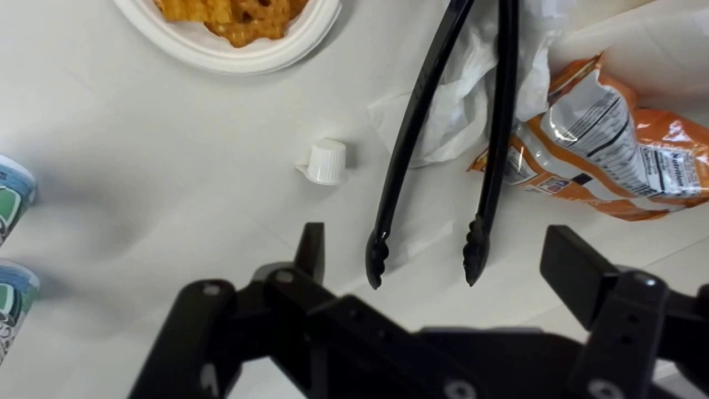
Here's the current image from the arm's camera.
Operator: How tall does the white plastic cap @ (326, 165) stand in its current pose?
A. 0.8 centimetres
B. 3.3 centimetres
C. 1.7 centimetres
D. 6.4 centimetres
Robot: B
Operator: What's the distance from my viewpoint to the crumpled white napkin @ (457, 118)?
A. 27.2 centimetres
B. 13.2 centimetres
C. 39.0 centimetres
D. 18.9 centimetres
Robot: A
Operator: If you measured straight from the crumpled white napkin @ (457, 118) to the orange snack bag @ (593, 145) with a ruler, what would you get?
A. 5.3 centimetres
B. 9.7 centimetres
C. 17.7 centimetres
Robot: B
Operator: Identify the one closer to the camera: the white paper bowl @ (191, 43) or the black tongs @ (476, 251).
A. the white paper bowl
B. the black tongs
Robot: A
